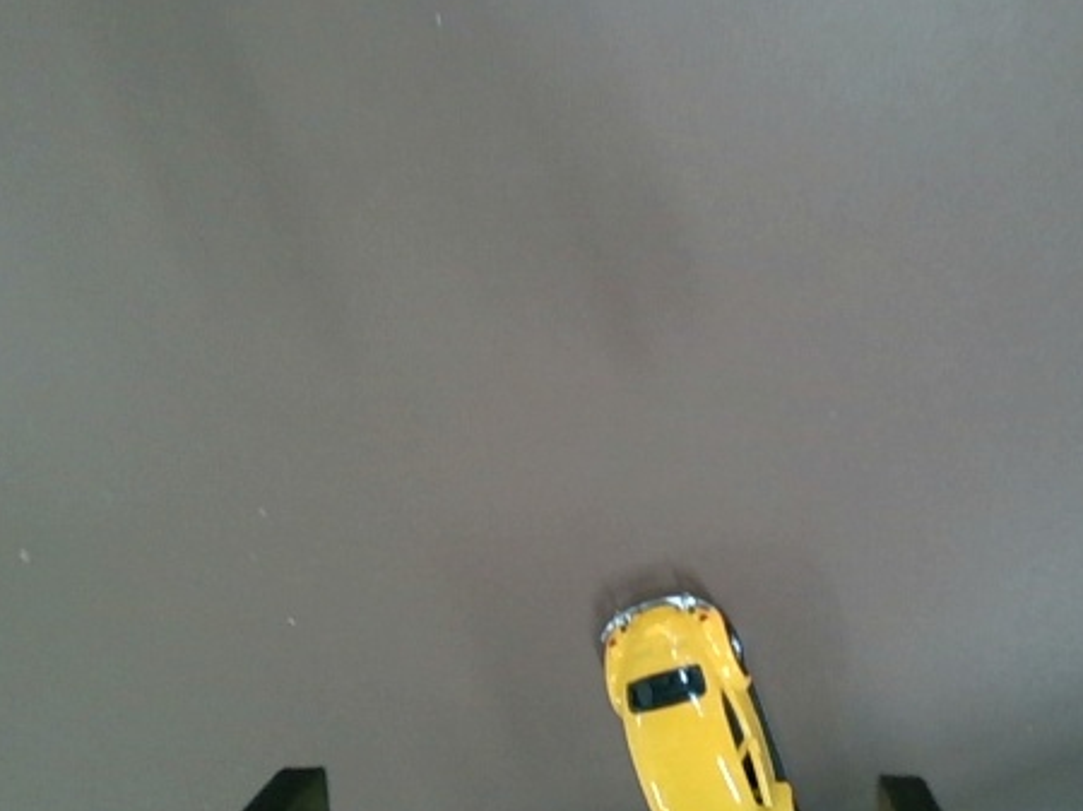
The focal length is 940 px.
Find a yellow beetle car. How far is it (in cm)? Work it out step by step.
Pixel: (718, 790)
Endpoints: (637, 769), (763, 723)
Size in the image = sqrt((763 - 637)^2 + (769 - 723)^2) = 134 px
Physical size: about 4.6 cm
Distance from the camera = focal length * physical size / size in the image = 940 * 4.6 / 134 = 32.3 cm
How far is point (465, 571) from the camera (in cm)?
33.1
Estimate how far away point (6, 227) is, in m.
0.33
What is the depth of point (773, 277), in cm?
29.8
